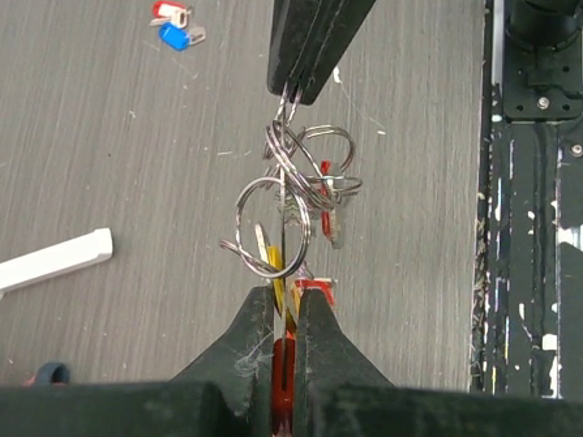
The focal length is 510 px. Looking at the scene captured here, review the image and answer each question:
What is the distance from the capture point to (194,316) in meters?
0.524

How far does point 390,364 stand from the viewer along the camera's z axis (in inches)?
18.21

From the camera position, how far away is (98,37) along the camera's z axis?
0.661 metres

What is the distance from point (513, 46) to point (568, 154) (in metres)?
0.120

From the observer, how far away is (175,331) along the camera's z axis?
52.5 cm

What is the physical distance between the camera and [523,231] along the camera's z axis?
1.520 feet

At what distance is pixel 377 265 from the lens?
49.0cm

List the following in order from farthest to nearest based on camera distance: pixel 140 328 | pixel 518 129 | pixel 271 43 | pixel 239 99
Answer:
pixel 239 99 > pixel 140 328 > pixel 518 129 > pixel 271 43

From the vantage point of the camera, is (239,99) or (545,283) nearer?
(545,283)

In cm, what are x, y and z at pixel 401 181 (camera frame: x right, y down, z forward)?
(10.8, -3.6, 50.6)

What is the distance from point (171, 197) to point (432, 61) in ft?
1.028

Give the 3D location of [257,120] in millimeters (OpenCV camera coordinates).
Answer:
(-37, -107, 567)

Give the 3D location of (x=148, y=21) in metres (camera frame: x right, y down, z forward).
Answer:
(-0.180, -0.247, 0.646)

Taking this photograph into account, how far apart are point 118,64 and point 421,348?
490mm

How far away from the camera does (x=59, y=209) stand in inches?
23.78

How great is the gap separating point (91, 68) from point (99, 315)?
31.3cm

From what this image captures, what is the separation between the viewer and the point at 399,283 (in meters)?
0.480

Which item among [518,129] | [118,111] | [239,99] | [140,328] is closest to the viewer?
[518,129]

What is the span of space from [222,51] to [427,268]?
343 mm

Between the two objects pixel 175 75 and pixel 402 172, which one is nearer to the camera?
pixel 402 172

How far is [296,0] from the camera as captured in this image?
11.9 cm

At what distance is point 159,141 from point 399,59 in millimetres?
282

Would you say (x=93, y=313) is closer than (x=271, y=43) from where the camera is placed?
No
